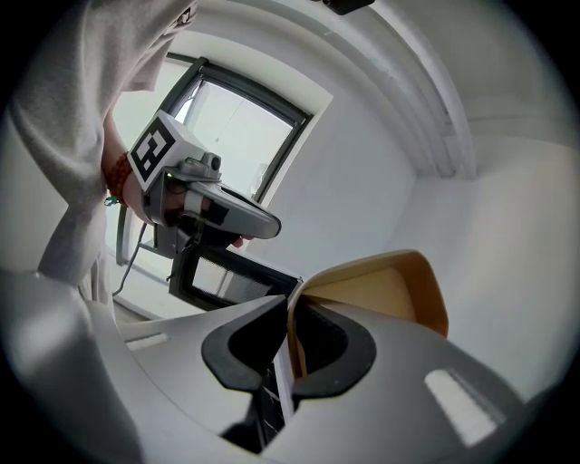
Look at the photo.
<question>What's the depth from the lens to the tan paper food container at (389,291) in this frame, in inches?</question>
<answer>5.2 in</answer>
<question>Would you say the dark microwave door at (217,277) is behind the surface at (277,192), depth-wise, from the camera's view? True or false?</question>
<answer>false</answer>
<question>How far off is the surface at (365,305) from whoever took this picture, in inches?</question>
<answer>4.8 in</answer>
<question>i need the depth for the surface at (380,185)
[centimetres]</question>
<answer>82.4 cm</answer>
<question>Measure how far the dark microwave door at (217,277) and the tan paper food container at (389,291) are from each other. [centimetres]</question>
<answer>39.2 cm</answer>
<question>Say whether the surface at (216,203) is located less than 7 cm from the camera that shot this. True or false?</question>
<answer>false</answer>
